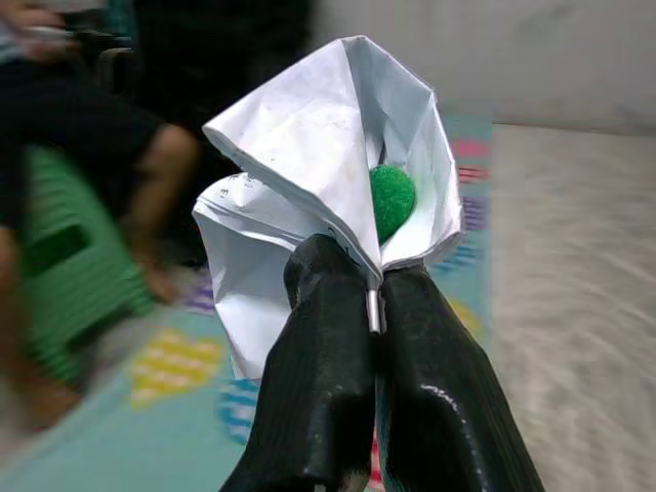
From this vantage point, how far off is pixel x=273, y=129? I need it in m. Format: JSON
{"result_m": 0.088}

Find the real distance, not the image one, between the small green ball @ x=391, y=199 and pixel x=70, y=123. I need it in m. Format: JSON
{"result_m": 0.985}

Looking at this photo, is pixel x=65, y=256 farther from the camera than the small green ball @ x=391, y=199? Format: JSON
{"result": true}

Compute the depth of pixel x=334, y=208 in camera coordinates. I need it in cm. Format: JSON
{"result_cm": 8.3}

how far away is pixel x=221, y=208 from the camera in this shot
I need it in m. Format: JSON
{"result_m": 0.106}

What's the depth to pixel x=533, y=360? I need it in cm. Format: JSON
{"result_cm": 52.4}

